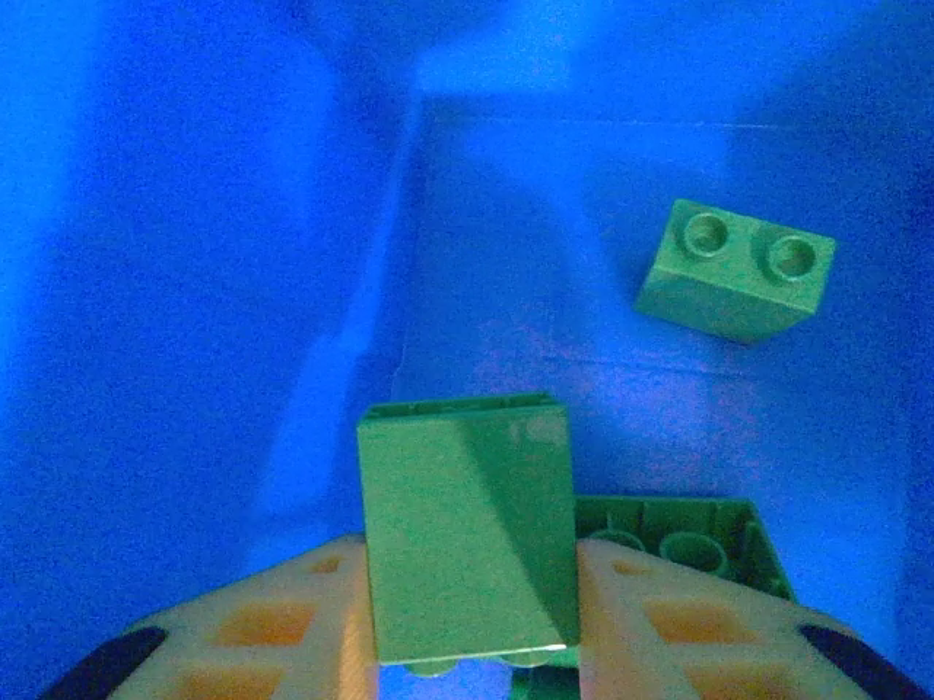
If each object's y is its pixel distance from the top edge of the image, which is nearer zero, the green brick located at (469, 495) or the green lego located at (737, 277)?
the green lego
In image terms, which way, right or left, should the gripper shift to go from the green lego located at (737, 277) over to the green brick located at (469, 495)?
left
Suppose someone mistakenly exchanged the positions of the green lego located at (737, 277) and the green brick located at (469, 495). Would the green brick located at (469, 495) end up on the right or left of the green lego located at (737, 277) from this camera's view?
right
